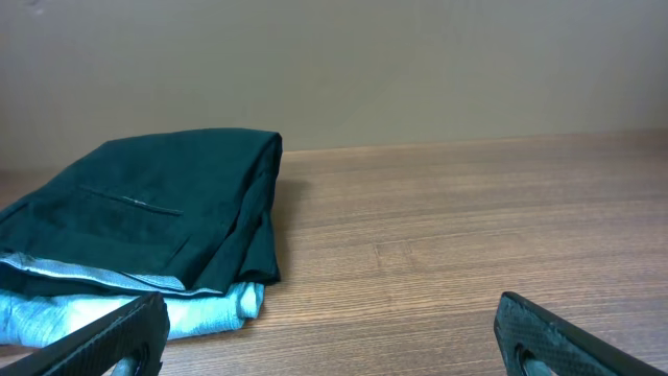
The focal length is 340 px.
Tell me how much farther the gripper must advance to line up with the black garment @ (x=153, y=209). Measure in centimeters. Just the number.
25.0
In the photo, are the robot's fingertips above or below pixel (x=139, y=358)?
above
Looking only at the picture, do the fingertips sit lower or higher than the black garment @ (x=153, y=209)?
lower
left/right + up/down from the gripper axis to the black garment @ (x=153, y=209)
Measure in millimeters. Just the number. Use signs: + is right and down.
-198, 110
